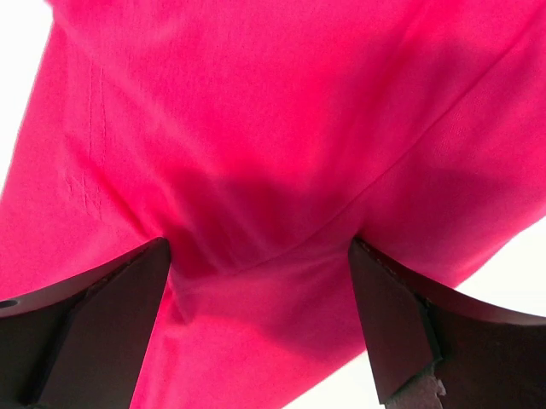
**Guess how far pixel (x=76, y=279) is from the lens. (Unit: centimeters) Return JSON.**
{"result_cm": 9.4}

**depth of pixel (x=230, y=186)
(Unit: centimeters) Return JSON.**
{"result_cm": 13.6}

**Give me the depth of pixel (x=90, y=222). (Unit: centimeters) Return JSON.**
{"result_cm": 15.1}

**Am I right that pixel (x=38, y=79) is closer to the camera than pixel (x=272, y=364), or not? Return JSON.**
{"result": true}

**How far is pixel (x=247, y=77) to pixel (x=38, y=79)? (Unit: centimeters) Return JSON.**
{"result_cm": 8.8}

